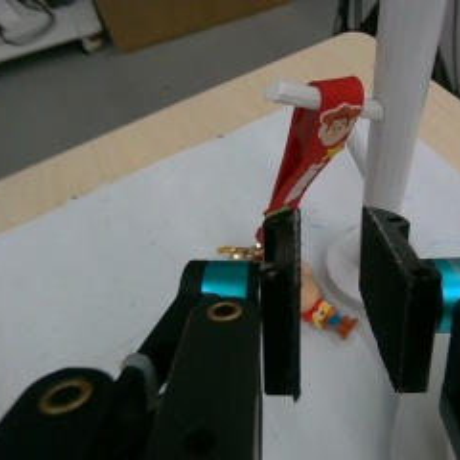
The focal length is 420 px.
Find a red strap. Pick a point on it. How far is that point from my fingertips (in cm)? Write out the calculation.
Where the fingertips would meet: pixel (321, 253), depth ≈ 11.2 cm
Red strap: pixel (321, 127), depth ≈ 14.0 cm
Forward = object depth - fingertip depth = 14.0 - 11.2 = 2.8 cm
Right of the fingertips ≈ 0.2 cm
Down from the fingertips ≈ -4.1 cm
Total distance = √(forward² + right² + down²) = √(2.8² + 0.2² + (-4.1)²) = 5.0 cm
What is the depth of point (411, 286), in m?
0.076
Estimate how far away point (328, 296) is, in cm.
26.6
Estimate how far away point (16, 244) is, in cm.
30.9
